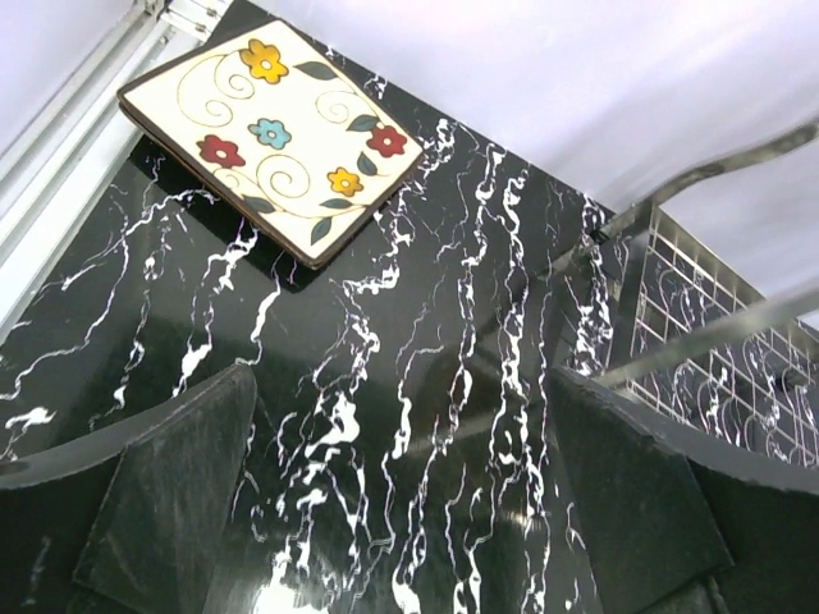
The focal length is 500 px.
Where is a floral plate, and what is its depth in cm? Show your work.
Location: (271, 132)
Edge pixels: (189, 54), (370, 212)
Apparent size = sqrt((370 - 189)^2 + (212 - 54)^2) = 240 px
Actual size ≈ 21.5 cm
Depth = focal length * actual size / apparent size = 500 * 21.5 / 240 = 44.8 cm
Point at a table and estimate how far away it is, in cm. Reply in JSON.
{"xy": [422, 321], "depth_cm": 48.1}
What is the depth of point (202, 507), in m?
0.108
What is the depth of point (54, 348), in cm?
33.1
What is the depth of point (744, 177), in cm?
61.8
